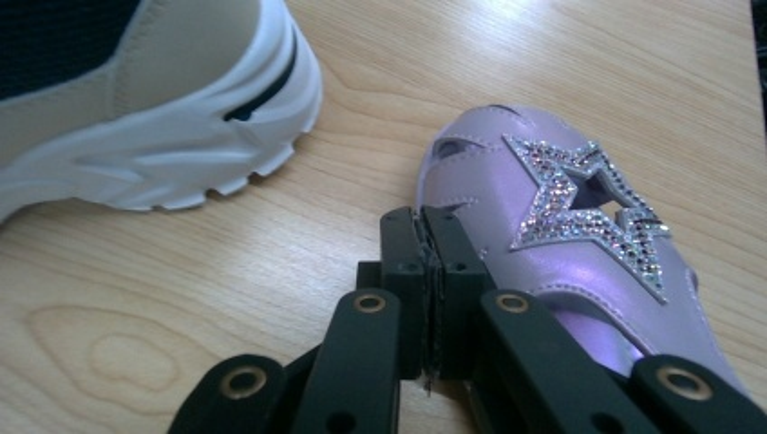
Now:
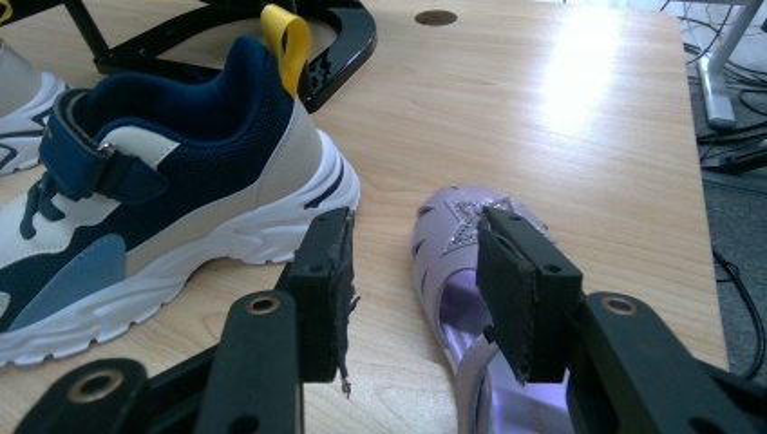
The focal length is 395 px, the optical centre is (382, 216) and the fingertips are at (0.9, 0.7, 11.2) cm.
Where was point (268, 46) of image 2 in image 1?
out of view
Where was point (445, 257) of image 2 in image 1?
[518, 256]
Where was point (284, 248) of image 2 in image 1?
[189, 188]
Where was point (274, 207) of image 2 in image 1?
[159, 117]
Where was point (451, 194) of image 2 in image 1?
[508, 123]
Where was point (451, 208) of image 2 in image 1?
[517, 155]
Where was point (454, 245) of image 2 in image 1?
[537, 237]
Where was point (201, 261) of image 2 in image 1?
[13, 207]
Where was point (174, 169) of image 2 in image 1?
out of view
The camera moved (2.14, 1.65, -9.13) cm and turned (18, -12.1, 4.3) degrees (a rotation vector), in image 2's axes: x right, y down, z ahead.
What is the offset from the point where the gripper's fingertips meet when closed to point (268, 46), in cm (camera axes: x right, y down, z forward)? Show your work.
Same point in image 1: out of view, so can't triangulate
Depth by eye ≈ 18.2 cm
Right of the camera = (x - centre x) * depth / focal length = (268 - 382) * 18.2 / 395 = -5.3 cm
Down from the camera = (y - centre y) * depth / focal length = (46 - 216) * 18.2 / 395 = -7.8 cm
Offset = (right, down, depth) - fingertips = (-5.3, -7.8, 18.2) - (0.9, 0.7, 11.2) = (-6.2, -8.5, 7.0) cm
If I closed now, would that point be between the fingertips? no
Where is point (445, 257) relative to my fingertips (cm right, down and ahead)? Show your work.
Same point in image 1: (518, 256)
Lens distortion: small
Corrected for the turn = (518, 256) rotated by (-18, 12.1, -4.3) degrees = (647, 386)
Disparity in x = 647 - 445 = 202 px
Pixels from centre = 647 - 382 = 265 px
Depth = (focal length * move right - pixels from centre * move ahead) / disparity = (395 * 2.14 - 265 * (-9.13)) / 202 = (845.3 - (-2419.45)) / 202 = 3264.75 / 202 = 16.2 cm
Right of the camera = (x - centre x) * depth / focal length = (445 - 382) * 16.2 / 395 = 2.6 cm
Down from the camera = (y - centre y) * depth / focal length = (257 - 216) * 16.2 / 395 = 1.7 cm
Offset = (right, down, depth) - fingertips = (2.6, 1.7, 16.2) - (0.9, 0.7, 11.2) = (1.7, 1.0, 5.0) cm
If I closed now, would that point be between the fingertips? no
